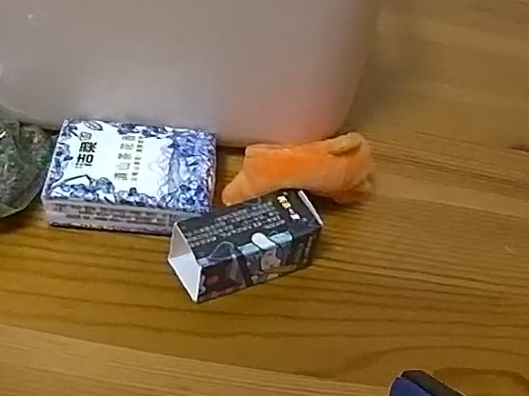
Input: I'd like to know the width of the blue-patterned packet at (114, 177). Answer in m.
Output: 0.063 m
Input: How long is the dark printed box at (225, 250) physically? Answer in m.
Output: 0.056 m
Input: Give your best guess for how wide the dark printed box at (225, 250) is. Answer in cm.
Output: 2.9 cm
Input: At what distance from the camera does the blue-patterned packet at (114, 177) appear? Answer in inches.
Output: 10.6 in
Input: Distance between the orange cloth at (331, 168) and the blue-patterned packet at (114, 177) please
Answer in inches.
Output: 3.3 in
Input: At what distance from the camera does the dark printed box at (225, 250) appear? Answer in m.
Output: 0.245 m
